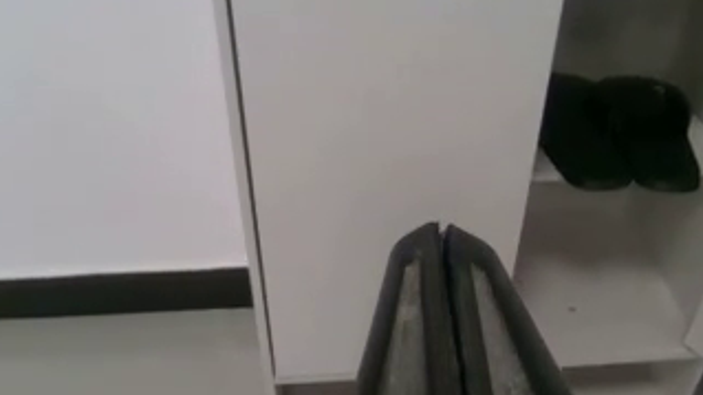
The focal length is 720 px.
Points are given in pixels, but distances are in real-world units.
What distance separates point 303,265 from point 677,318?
1.526 ft

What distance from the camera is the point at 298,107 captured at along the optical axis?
54.7cm

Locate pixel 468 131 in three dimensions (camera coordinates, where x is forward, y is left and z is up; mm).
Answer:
(577, -92, 51)

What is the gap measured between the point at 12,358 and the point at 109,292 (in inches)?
5.82

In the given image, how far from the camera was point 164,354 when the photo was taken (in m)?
0.951

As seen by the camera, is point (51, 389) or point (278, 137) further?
point (51, 389)

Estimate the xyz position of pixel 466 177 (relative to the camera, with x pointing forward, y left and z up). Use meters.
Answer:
(0.603, -0.095, 0.015)

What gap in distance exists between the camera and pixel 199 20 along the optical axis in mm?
788

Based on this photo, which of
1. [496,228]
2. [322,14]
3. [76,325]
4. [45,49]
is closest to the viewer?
[322,14]

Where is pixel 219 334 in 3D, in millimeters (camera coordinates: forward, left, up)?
(979, 180, -187)

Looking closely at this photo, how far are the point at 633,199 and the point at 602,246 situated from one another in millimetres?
74

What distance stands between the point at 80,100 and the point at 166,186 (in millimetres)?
140

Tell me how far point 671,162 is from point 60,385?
0.765 metres

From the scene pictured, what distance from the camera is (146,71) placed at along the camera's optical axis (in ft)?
2.686

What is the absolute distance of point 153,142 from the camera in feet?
2.845

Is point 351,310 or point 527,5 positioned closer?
point 527,5

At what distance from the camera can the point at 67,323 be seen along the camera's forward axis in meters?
0.995

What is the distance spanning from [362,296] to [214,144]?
304 mm

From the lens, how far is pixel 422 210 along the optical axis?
2.026 ft

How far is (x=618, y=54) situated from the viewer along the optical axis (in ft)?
2.777

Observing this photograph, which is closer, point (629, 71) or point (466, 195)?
point (466, 195)

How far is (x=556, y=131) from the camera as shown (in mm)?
723

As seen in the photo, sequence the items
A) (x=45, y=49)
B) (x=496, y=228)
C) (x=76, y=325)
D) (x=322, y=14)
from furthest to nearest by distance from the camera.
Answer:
(x=76, y=325) > (x=45, y=49) > (x=496, y=228) > (x=322, y=14)
